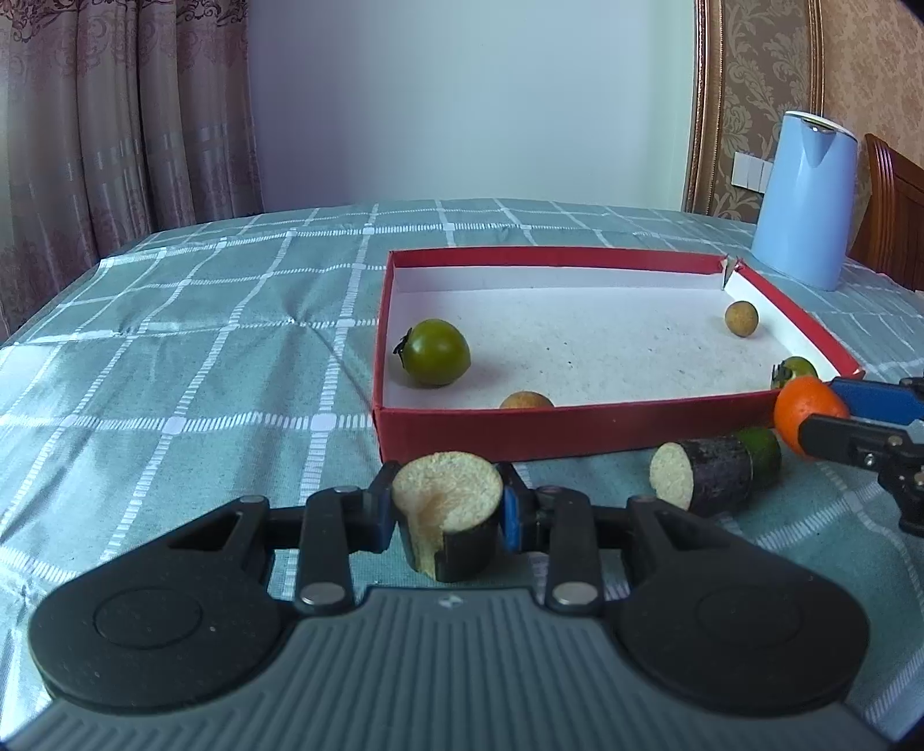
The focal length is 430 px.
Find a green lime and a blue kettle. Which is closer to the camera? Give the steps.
Green lime: at (434, 353), depth ≈ 22.1 cm
Blue kettle: at (803, 222), depth ≈ 40.2 cm
Depths: 22.1 < 40.2
Answer: green lime
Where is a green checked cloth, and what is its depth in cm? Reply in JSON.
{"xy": [203, 371], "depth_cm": 24.6}
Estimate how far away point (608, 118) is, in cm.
93.8
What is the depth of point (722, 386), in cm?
23.7
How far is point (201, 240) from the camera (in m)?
0.50
